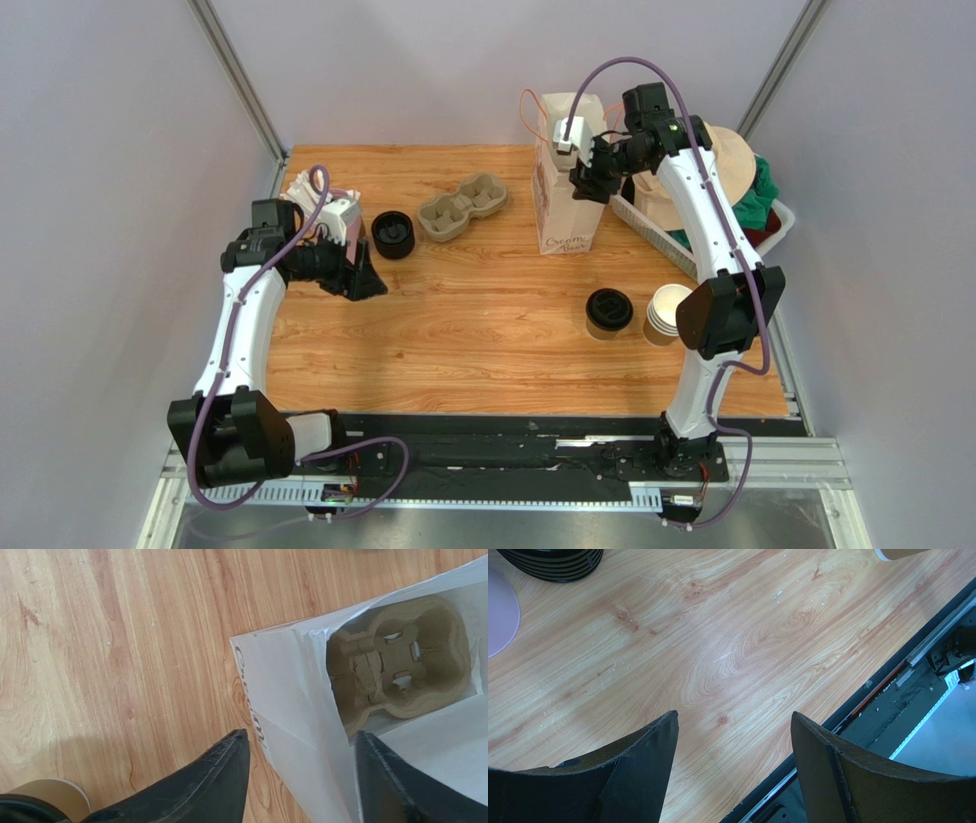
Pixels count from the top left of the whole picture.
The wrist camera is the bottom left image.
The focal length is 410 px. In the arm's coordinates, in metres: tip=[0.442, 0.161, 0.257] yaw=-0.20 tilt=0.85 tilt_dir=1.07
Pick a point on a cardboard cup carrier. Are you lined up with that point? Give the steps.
Cardboard cup carrier: pixel (398, 664)
Going straight down, the gripper lands at: (223, 695)
Gap right in the picture ≈ 0.172 m
Gap up in the picture ≈ 0.028 m
Picture right, in the arm's axes = (cos(yaw), sin(yaw)) = (cos(-0.20), sin(-0.20)) = (0.980, -0.199)
Picture up, in the arm's axes = (-sin(yaw), cos(yaw)) = (0.199, 0.980)
Move = gap right × picture right + gap up × picture up = 0.172 × (0.980, -0.199) + 0.028 × (0.199, 0.980) = (0.174, -0.007) m
New position = tip + move = (0.442, 0.161) + (0.174, -0.007) = (0.616, 0.154) m
Distance to move = √(0.174² + (-0.007)²) = 0.174 m
Lined up (within 0.02 m)? 0.174 ≥ 0.02, so no
